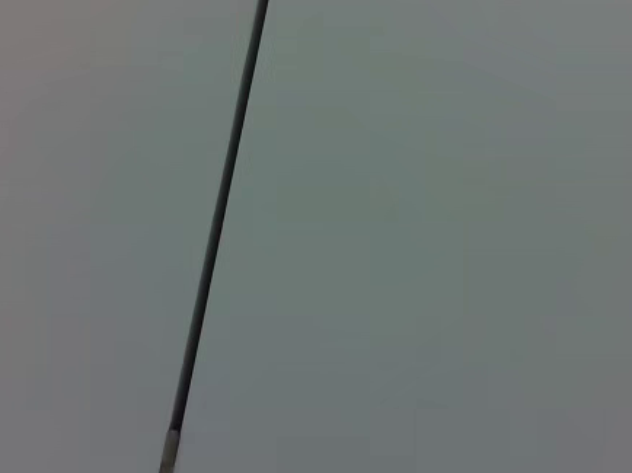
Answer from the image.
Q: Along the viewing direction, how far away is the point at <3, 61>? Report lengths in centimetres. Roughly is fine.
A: 33 cm or so.
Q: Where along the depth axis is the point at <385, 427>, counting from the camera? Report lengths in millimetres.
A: About 307 mm.
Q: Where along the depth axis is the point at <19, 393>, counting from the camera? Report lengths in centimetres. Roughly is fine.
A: It's 33 cm away.
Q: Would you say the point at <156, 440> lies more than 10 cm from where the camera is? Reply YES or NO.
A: YES
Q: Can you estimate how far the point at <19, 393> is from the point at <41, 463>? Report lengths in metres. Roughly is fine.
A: Straight line: 0.03 m.
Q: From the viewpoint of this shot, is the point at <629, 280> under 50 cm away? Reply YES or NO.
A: YES
